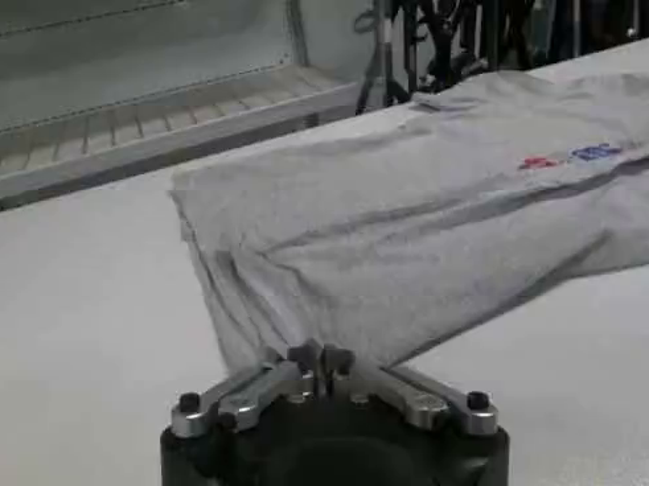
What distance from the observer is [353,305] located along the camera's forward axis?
10.83 inches

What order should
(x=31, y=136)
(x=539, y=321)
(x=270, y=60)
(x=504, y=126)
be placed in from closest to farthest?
(x=539, y=321)
(x=504, y=126)
(x=31, y=136)
(x=270, y=60)

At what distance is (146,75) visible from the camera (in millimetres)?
1119

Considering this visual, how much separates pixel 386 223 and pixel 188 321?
6.79 inches

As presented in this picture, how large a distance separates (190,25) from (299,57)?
309mm

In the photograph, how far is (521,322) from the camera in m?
0.253

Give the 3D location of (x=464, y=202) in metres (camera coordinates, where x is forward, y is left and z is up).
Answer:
(0.370, -0.115, 0.033)

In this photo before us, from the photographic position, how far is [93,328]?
28.9 cm

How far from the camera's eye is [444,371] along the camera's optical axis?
228mm

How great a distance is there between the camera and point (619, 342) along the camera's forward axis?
23.6cm

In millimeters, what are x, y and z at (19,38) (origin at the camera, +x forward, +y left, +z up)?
(970, 715, 479)

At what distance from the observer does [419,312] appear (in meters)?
0.265

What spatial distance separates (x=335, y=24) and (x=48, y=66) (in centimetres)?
77.7

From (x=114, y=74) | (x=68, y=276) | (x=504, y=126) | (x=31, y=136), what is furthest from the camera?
(x=114, y=74)

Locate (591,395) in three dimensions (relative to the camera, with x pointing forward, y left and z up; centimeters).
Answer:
(21.1, -12.4, -7.2)

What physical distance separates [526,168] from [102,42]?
1.061 meters

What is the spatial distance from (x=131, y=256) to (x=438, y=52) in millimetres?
967

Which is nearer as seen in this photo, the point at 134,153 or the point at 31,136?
the point at 134,153

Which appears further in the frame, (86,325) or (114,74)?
(114,74)

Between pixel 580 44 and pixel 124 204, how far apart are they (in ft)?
4.502

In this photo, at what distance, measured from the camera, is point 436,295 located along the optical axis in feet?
0.905

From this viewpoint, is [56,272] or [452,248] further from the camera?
[56,272]

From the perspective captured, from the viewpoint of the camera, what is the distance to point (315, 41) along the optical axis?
50.09 inches
